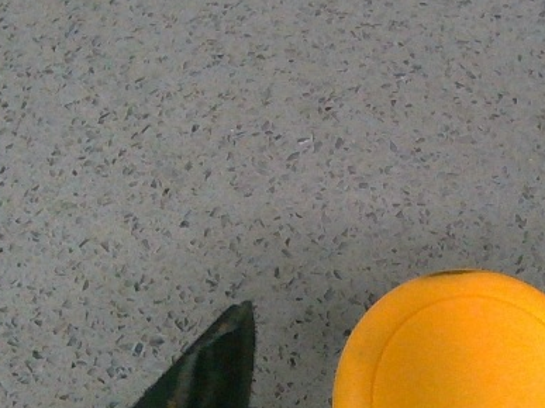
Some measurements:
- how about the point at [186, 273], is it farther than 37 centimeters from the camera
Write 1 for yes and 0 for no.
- 0
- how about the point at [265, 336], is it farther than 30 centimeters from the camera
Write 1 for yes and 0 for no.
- 0
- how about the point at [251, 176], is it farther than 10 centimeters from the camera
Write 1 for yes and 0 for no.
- 1
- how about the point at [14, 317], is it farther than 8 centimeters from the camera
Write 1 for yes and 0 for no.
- 1
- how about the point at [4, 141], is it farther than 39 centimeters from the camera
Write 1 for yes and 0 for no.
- 0
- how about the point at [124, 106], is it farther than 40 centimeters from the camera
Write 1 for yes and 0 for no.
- 0
